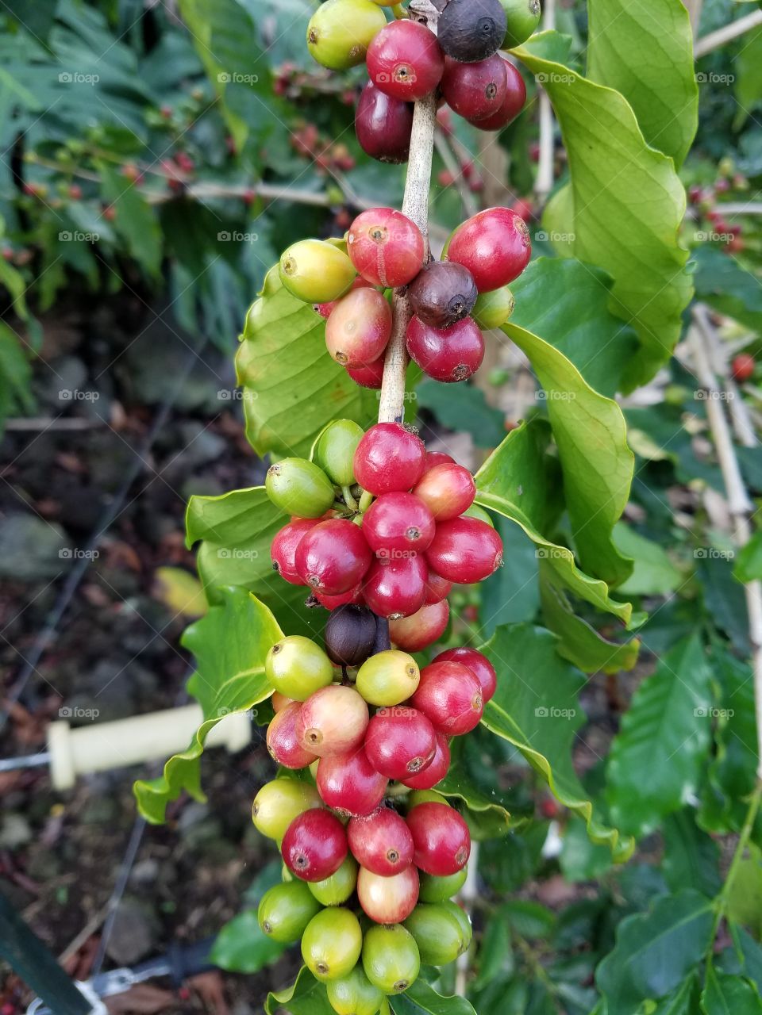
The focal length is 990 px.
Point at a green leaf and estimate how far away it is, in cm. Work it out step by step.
Location: (621, 206)
Opposite edges: (551, 32), (667, 358)
Size in pixels = √((667 - 551)² + (358 - 32)²) = 346 px
Physical size ≈ 7.5 cm
Depth = focal length · physical size / size in pixels = 990 · 7.5 / 346 = 21.5 cm
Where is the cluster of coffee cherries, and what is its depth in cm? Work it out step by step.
Location: (423, 285)
Opposite edges: (292, 293), (523, 269)
Size in pixels = √((523 - 292)² + (293 - 269)²) = 232 px
Physical size ≈ 4.2 cm
Depth = focal length · physical size / size in pixels = 990 · 4.2 / 232 = 17.9 cm
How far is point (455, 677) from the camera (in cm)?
17.6
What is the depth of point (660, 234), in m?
0.210
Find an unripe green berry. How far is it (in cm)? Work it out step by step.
Location: (298, 488)
Opposite edges: (267, 470), (330, 504)
Size in pixels = √((330 - 267)² + (504 - 470)²) = 72 px
Physical size ≈ 1.3 cm
Depth = focal length · physical size / size in pixels = 990 · 1.3 / 72 = 17.9 cm
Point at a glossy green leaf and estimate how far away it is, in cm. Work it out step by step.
Location: (544, 718)
Opposite edges: (505, 626), (619, 859)
Size in pixels = √((619 - 505)² + (859 - 626)²) = 259 px
Physical size ≈ 5.8 cm
Depth = focal length · physical size / size in pixels = 990 · 5.8 / 259 = 22.2 cm
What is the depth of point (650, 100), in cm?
21.1
